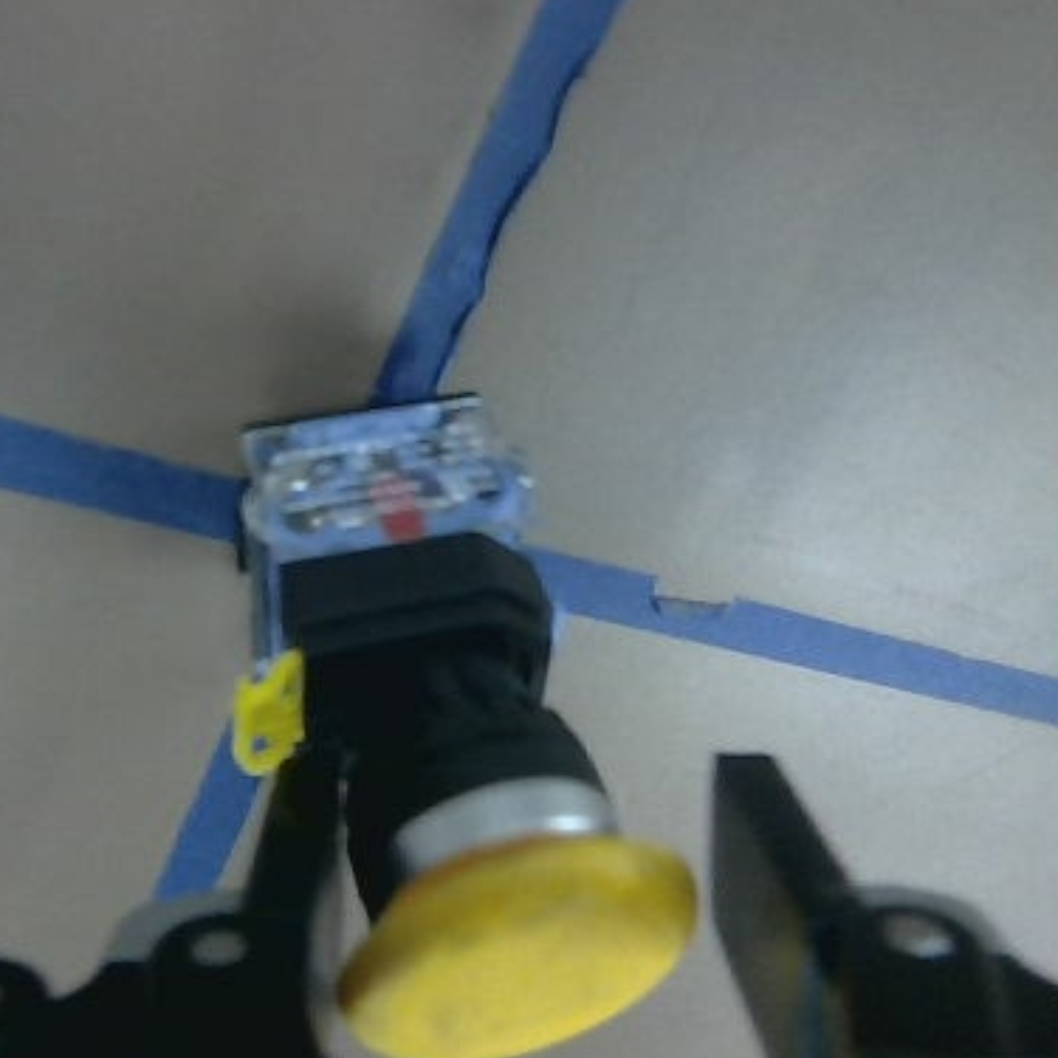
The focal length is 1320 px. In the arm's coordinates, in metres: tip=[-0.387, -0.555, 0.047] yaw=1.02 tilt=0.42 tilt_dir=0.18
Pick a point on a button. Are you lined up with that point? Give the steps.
Button: pixel (416, 684)
Where the gripper would land: (532, 826)
Offset right in the image ~ -0.013 m
Offset up in the image ~ 0.021 m
Image right, in the arm's axes = (cos(yaw), sin(yaw)) = (cos(1.02), sin(1.02)) = (0.523, 0.852)
Image up, in the arm's axes = (-sin(yaw), cos(yaw)) = (-0.852, 0.523)
Move = offset right * image right + offset up * image up = -0.013 * (0.523, 0.852) + 0.021 * (-0.852, 0.523) = (-0.025, 0.000) m
Goal = tip + move = (-0.387, -0.555) + (-0.025, 0.000) = (-0.412, -0.555) m
Length of the move = sqrt((-0.025)**2 + 0.000**2) = 0.025 m
Lined up (within 0.02 m)? 0.025 >= 0.02, so no
